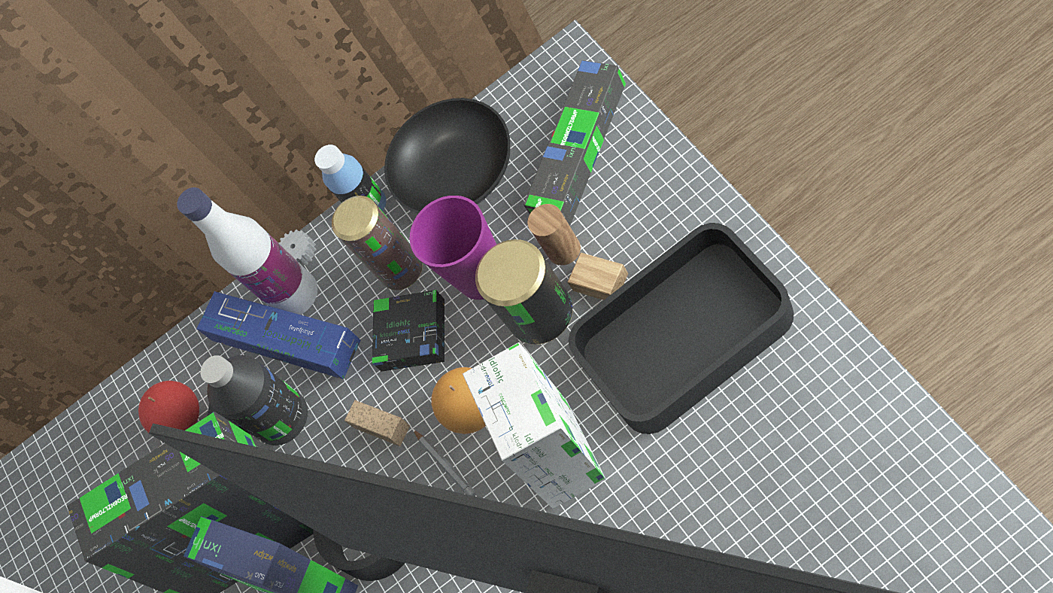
The z-distance from the camera to the can at (x=524, y=291) is 1.33 metres.
The z-distance from the camera to the bottle at (x=254, y=398) is 1.38 metres.
The z-distance from the camera to the spot at (x=410, y=100) is 1.95 metres.
The z-distance from the camera to the box at (x=377, y=423) is 1.41 metres.
